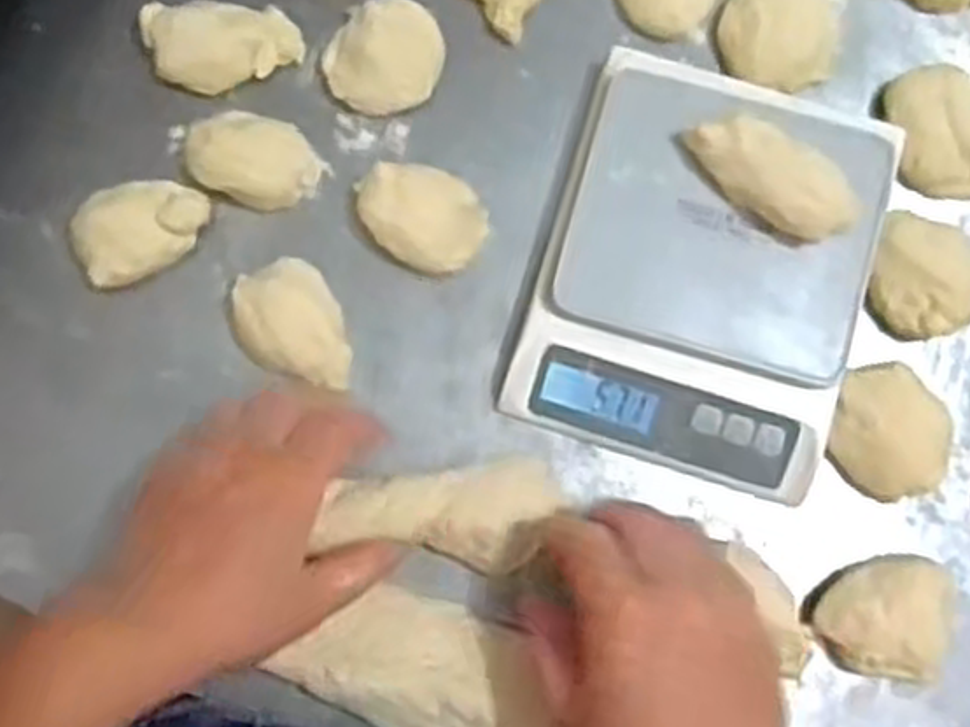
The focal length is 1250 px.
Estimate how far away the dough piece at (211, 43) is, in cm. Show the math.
Edge pixels: (142, 49), (305, 49)
Actual span ≈ 8.3 cm
Apparent span = 305 - 142 = 163 px
Distance from the camera = focal length · actual span / apparent span = 1250 · 8.3 / 163 = 63.7 cm
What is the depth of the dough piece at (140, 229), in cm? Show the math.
Edge pixels: (69, 222), (209, 221)
Actual span ≈ 7.0 cm
Apparent span = √((209 - 69)² + (222 - 221)²) = 140 px
Distance from the camera = focal length · actual span / apparent span = 1250 · 7.0 / 140 = 62.5 cm
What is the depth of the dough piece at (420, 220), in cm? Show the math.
Edge pixels: (355, 220), (488, 220)
Actual span ≈ 6.5 cm
Apparent span = 488 - 355 = 133 px
Distance from the camera = focal length · actual span / apparent span = 1250 · 6.5 / 133 = 61.1 cm
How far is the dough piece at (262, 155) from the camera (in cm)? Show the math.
Edge pixels: (183, 137), (320, 184)
Actual span ≈ 7.2 cm
Apparent span = √((320 - 183)² + (184 - 137)²) = 145 px
Distance from the camera = focal length · actual span / apparent span = 1250 · 7.2 / 145 = 62.1 cm
